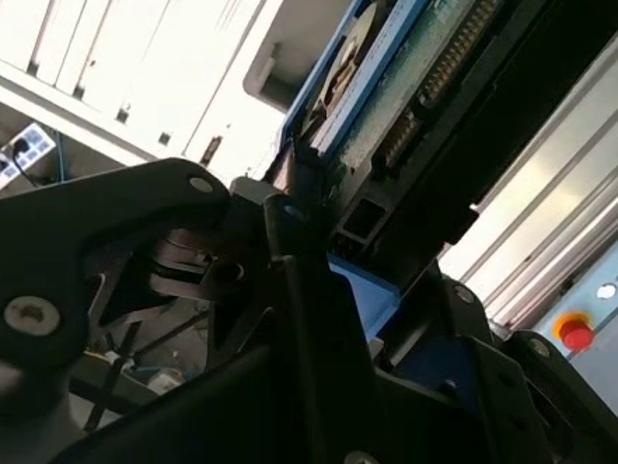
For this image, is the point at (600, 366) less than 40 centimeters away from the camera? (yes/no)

No

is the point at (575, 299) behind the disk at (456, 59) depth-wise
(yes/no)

Yes

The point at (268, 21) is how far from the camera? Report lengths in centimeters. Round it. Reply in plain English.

Along the camera's viewing axis, the point at (268, 21) is 44 centimeters out.

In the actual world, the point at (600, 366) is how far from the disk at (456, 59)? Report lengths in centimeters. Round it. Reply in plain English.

The real-world distance between the point at (600, 366) and the disk at (456, 59) is approximately 57 centimeters.

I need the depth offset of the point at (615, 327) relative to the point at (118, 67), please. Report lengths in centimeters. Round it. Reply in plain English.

The difference in camera distance, the point at (615, 327) minus the point at (118, 67), is 8 centimeters.

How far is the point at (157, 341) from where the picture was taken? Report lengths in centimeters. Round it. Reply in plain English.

Measured from the camera, the point at (157, 341) is 140 centimeters away.

